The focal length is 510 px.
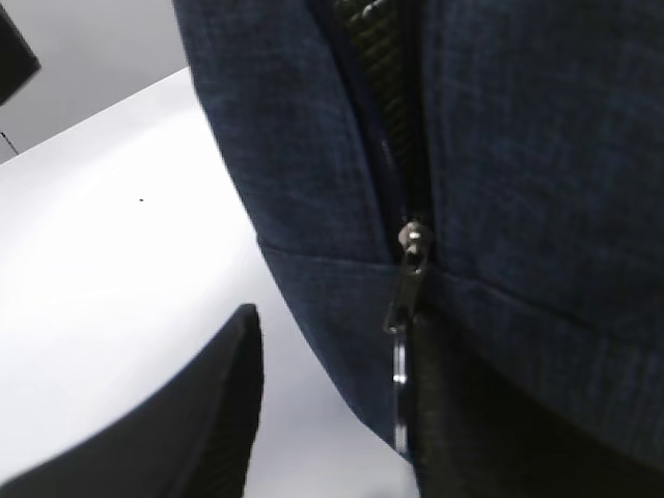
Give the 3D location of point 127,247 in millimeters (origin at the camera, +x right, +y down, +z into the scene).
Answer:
(-142, 12, 351)

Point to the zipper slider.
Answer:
(414,239)

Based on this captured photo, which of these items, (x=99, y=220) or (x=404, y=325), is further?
(x=99, y=220)

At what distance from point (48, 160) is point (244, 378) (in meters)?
0.56

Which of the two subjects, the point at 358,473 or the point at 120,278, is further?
the point at 120,278

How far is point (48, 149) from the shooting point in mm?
593

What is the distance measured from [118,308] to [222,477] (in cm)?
23.6

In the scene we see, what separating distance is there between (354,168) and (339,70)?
0.02 meters

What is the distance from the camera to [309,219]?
0.13 m

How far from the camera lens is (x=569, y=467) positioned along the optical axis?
6.1 centimetres

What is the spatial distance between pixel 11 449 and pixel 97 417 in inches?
1.72

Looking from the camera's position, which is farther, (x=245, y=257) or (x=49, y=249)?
(x=49, y=249)

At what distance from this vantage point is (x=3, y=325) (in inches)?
12.77

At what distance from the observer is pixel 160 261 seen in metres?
0.32

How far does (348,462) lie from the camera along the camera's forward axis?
17.3 cm

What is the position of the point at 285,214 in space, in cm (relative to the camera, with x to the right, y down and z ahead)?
(-1.2, -0.4, 13.0)

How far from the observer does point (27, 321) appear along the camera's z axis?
31.8cm

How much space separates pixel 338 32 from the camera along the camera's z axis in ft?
0.31
